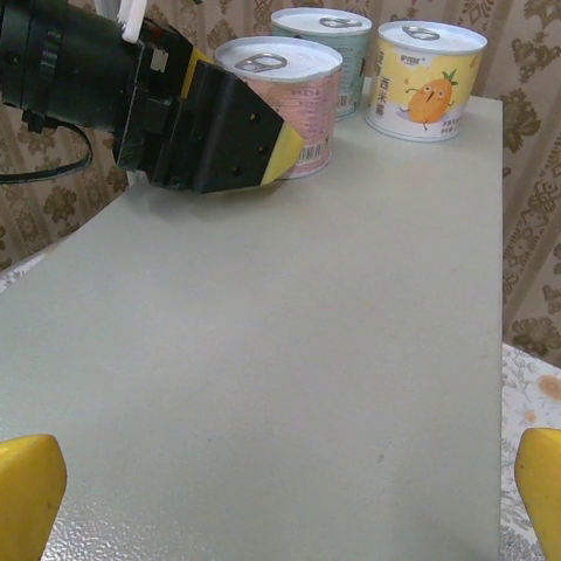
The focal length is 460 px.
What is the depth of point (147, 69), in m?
0.207
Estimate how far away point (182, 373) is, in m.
0.170
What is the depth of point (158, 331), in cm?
18.5
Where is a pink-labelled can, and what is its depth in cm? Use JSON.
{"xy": [293, 73], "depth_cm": 25.1}
